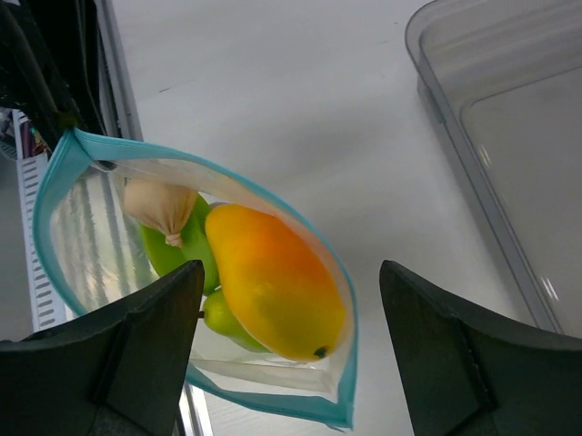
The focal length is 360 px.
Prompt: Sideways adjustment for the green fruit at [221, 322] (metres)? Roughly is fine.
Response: Roughly 0.05 metres left.

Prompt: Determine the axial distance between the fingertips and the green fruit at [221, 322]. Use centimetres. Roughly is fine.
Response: I'd say 2 centimetres.

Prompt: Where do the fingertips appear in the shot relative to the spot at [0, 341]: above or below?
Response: In the shot, the fingertips are above the spot at [0, 341].

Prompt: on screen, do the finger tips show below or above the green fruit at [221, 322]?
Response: The finger tips appear above the green fruit at [221, 322] in the photo.

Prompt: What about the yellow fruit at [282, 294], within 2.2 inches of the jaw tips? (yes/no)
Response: Yes.

